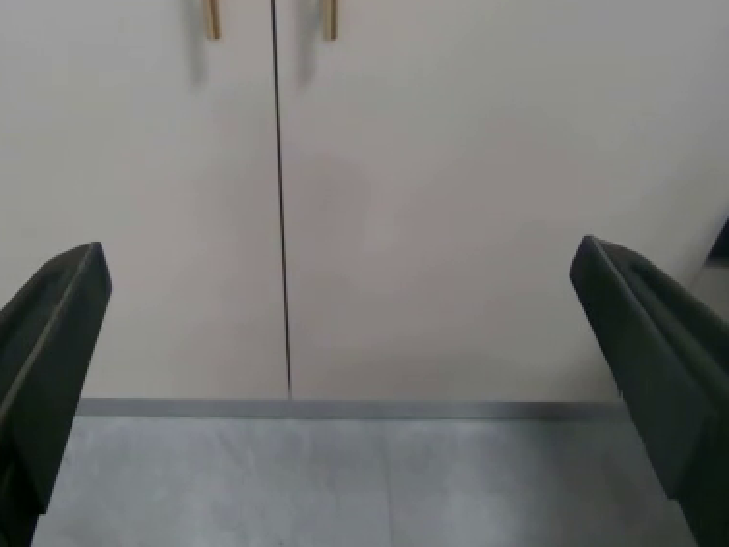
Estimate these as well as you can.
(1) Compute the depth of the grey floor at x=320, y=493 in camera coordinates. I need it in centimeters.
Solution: Around 83.4 cm
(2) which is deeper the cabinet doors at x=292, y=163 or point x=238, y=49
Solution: The cabinet doors at x=292, y=163
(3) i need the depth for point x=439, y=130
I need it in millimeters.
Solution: Around 561 mm
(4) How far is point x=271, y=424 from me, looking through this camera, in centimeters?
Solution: Around 91.2 cm
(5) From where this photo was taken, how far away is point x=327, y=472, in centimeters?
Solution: Around 86.2 cm
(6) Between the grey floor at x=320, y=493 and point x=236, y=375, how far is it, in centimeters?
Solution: Around 20.4 cm
